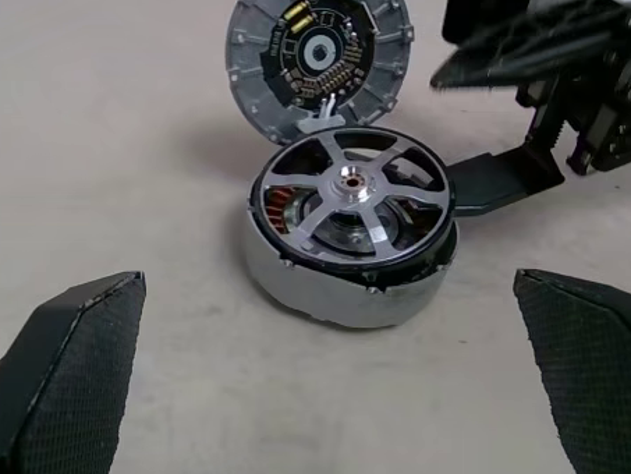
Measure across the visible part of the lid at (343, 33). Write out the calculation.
True size: about 8.5 cm
Edge pixels: (226, 59), (408, 19)
Size in pixels = sqrt((408 - 226)^2 + (59 - 19)^2) = 186 px
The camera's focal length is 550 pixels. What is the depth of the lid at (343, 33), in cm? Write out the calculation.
Depth = focal length * true size / size in pixels = 550 * 8.5 / 186 = 25.1 cm
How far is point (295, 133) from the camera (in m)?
0.27
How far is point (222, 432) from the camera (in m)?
0.20
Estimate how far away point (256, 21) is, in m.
0.24
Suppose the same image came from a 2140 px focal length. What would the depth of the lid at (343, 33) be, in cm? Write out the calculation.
Depth = focal length * true size / size in pixels = 2140 * 8.5 / 186 = 97.8 cm
